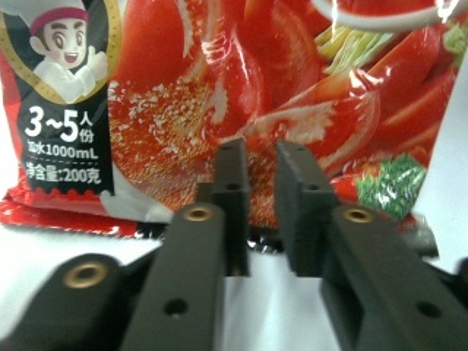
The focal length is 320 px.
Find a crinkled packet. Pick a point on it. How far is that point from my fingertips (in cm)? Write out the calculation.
Where the fingertips would meet: pixel (266, 181), depth ≈ 11.2 cm
Crinkled packet: pixel (144, 81), depth ≈ 11.0 cm
Forward = object depth − fingertip depth = 11.0 − 11.2 = -0.2 cm
Right of the fingertips ≈ -4.3 cm
Down from the fingertips ≈ -3.5 cm
Total distance = √(forward² + right² + down²) = √((-0.2)² + (-4.3)² + (-3.5)²) = 5.5 cm
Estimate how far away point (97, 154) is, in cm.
11.8
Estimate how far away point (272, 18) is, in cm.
10.8
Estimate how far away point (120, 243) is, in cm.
11.0
